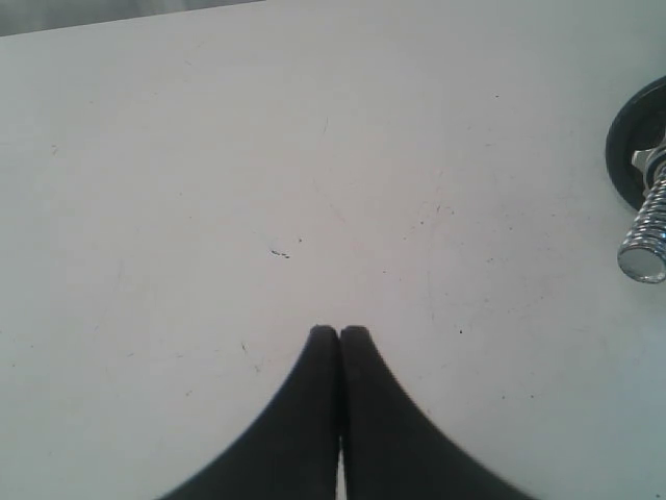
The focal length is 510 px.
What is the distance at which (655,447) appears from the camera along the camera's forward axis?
0.701 feet

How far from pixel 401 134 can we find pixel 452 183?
0.076 meters

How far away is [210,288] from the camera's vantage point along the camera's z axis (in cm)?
30.9

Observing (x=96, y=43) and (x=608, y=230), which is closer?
(x=608, y=230)

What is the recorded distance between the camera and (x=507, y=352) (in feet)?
0.833

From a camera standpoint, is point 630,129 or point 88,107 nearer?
point 630,129

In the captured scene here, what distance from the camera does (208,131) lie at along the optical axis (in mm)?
448

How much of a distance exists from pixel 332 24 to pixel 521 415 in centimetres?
48.4

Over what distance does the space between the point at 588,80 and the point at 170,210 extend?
357 mm

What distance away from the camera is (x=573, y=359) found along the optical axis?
0.811ft

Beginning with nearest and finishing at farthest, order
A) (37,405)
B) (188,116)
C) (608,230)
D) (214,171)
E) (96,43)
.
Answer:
1. (37,405)
2. (608,230)
3. (214,171)
4. (188,116)
5. (96,43)

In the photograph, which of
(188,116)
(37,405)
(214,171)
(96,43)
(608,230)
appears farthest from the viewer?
(96,43)

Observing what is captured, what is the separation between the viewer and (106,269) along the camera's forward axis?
333 mm

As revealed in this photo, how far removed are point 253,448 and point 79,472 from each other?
20.8cm

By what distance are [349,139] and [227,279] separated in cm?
16.4

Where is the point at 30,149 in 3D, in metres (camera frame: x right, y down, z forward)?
(-0.265, -0.068, 0.457)

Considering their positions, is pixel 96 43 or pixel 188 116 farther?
pixel 96 43

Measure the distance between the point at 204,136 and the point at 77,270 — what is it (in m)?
0.159

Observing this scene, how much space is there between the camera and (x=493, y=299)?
0.910ft

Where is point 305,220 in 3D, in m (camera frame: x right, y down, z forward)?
(-0.017, -0.004, 0.345)

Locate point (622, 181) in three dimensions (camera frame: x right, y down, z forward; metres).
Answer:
(0.172, -0.027, 0.306)

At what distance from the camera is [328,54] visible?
53.4cm

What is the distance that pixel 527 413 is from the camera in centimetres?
23.1
